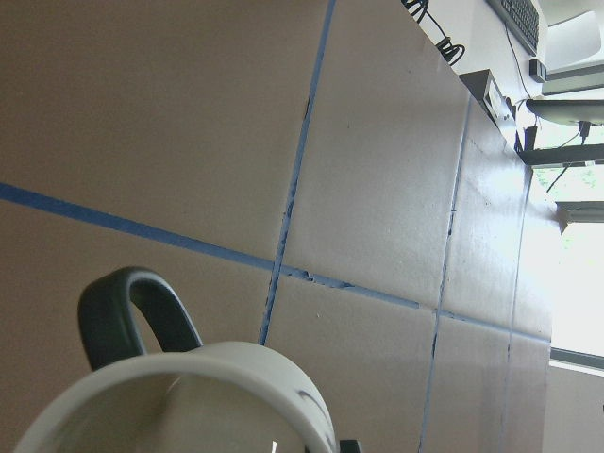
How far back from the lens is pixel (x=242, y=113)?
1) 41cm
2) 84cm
1) 41cm
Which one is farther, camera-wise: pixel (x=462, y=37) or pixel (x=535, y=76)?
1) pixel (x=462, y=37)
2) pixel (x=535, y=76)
2) pixel (x=535, y=76)
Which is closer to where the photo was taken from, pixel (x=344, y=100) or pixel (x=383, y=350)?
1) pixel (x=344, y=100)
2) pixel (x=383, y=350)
1) pixel (x=344, y=100)
